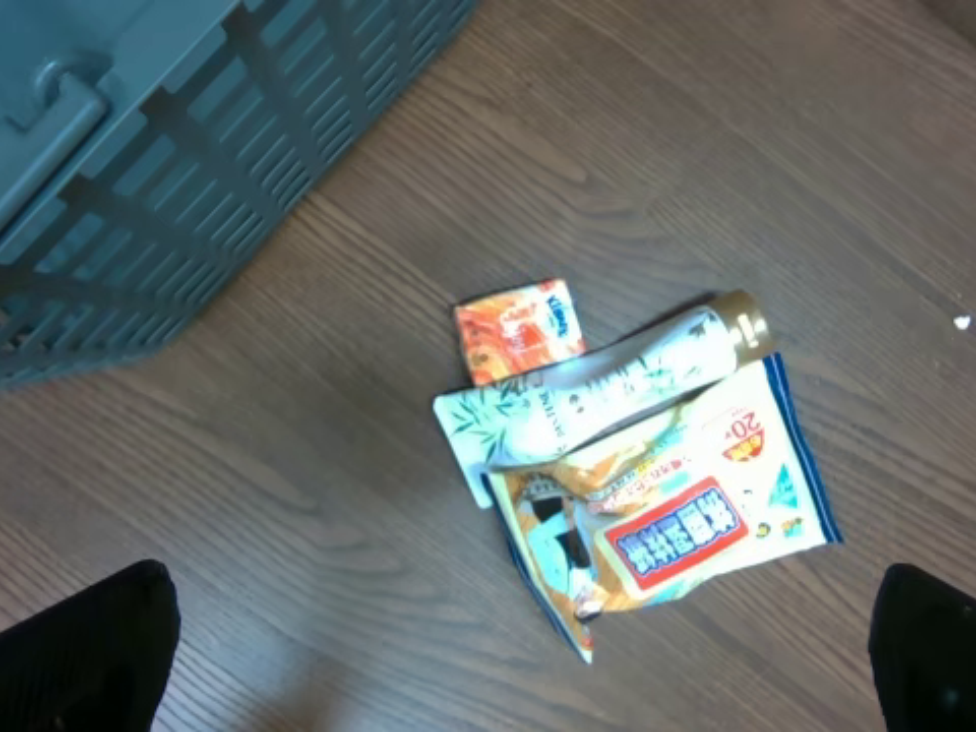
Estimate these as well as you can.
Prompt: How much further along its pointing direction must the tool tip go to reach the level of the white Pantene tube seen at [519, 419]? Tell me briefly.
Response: About 28.4 centimeters along the axis.

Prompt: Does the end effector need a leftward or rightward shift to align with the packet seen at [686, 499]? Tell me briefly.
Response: Right for the packet seen at [686, 499].

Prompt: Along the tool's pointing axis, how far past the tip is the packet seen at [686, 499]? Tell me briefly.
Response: 26.8 centimeters forward.

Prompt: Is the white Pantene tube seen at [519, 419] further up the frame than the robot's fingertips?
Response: Yes.

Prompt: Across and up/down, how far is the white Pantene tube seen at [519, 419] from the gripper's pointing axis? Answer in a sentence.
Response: To center the white Pantene tube seen at [519, 419] on the tool axis, the gripper moves 0.2 centimeters to the right and 13.7 centimeters down.

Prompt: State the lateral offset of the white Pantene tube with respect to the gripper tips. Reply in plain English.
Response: 0.2 centimeters to the right to line up with the white Pantene tube.

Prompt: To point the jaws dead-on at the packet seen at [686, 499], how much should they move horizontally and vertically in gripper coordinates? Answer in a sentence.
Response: The alignment correction needed for the packet seen at [686, 499] in the tool frame is 10.8 centimeters to the right and 18.6 centimeters down.

